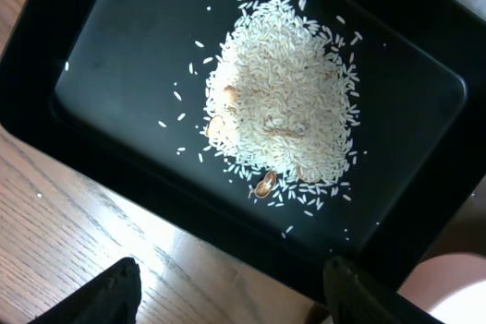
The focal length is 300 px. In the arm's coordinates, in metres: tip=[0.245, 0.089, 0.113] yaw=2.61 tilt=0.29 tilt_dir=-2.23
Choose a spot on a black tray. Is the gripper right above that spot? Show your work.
Black tray: pixel (441, 102)
Where the gripper would land: (223, 186)
Gap right in the image ≈ 0.151 m
Gap up in the image ≈ 0.061 m
Image right, in the arm's axes = (cos(yaw), sin(yaw)) = (cos(2.61), sin(2.61)) = (-0.862, 0.507)
Image up, in the arm's axes = (-sin(yaw), cos(yaw)) = (-0.507, -0.862)
Move = gap right × image right + gap up × image up = 0.151 × (-0.862, 0.507) + 0.061 × (-0.507, -0.862) = (-0.161, 0.024) m
Goal = tip + move = (0.245, 0.089) + (-0.161, 0.024) = (0.084, 0.113) m
Length of the move = √((-0.161)² + 0.024²) = 0.163 m
Lined up (within 0.02 m)? 0.163 ≥ 0.02, so no
